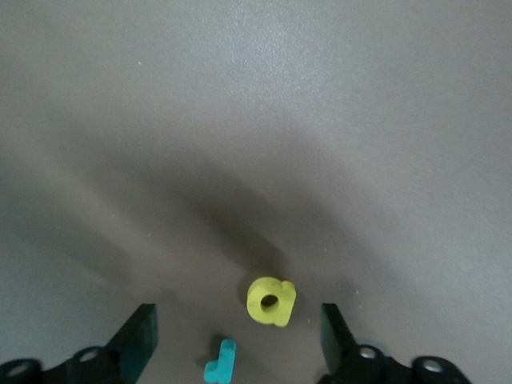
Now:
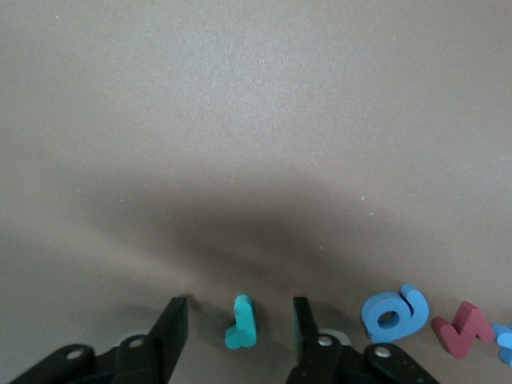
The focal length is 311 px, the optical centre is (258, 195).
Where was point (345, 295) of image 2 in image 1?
[315, 363]
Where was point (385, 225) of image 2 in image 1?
[368, 318]
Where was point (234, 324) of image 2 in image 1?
[214, 359]
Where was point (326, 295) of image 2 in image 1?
[300, 359]
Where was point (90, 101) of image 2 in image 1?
[147, 144]
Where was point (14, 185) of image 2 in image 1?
[57, 195]
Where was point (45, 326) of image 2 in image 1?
[50, 317]
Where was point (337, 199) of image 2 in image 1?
[335, 287]
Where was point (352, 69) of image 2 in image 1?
[385, 186]
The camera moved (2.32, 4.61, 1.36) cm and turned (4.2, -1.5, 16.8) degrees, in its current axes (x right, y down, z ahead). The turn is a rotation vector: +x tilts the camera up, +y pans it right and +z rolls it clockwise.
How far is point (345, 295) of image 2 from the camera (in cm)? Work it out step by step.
Same point in image 1: (315, 363)
Lens distortion: small
With the camera's turn undone = (315, 363) rotated by (-4.2, 1.5, -16.8) degrees = (378, 368)
Shift in y = 368 − 295 = 73 px
Pixels from centre = 368 − 195 = 173 px
Depth = (focal length × move down − pixels from centre × move ahead) / shift = (311 × 4.61 − 173 × 1.36) / 73 = (1433.71 − 235.28) / 73 = 1198.43 / 73 = 16.4 cm
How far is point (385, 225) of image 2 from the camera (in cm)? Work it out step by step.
Same point in image 1: (368, 318)
Lens distortion: small
With the camera's turn undone = (368, 318) rotated by (-4.2, 1.5, -16.8) degrees = (416, 306)
Shift in y = 306 − 225 = 81 px
Pixels from centre = 306 − 195 = 111 px
Depth = (focal length × move down − pixels from centre × move ahead) / shift = (311 × 4.61 − 111 × 1.36) / 81 = (1433.71 − 150.96) / 81 = 1282.75 / 81 = 15.8 cm
